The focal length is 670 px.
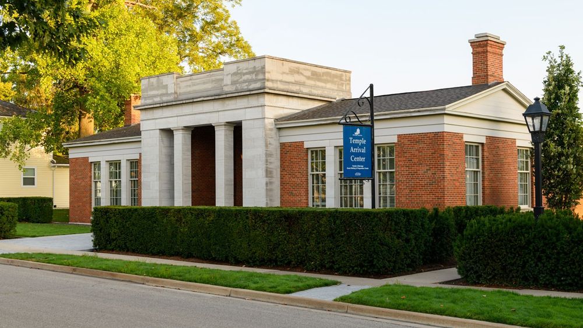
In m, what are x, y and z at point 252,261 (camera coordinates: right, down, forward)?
(-1.00, 2.48, 17.06)

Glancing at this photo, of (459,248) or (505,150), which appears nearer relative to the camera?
(459,248)

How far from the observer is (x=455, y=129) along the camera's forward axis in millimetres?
21047

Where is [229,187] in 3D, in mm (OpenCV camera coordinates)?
(-2412, 937, 26406)

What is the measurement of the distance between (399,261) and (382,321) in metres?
4.95

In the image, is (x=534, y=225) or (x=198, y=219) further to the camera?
(x=198, y=219)

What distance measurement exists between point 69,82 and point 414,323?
35393 mm

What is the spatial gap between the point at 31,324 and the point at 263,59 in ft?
56.5

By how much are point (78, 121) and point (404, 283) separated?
3352 cm

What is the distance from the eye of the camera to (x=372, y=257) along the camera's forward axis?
1483 cm

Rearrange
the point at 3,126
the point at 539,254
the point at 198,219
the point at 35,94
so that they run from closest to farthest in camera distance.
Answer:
the point at 539,254 < the point at 198,219 < the point at 3,126 < the point at 35,94

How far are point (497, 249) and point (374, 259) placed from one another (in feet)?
8.99

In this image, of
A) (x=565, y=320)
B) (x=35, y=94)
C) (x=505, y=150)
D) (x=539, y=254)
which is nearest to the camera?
(x=565, y=320)

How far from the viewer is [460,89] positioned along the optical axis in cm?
2362

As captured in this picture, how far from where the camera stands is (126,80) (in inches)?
1499

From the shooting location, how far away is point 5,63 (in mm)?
39188

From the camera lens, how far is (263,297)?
40.4ft

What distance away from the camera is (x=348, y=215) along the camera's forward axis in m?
15.1

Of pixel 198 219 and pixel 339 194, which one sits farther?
pixel 339 194

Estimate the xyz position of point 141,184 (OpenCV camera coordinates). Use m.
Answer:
(-6.92, 0.94, 31.03)

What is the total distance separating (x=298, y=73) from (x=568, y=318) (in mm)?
18574

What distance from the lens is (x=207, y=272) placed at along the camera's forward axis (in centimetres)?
1484

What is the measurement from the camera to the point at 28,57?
38.7m
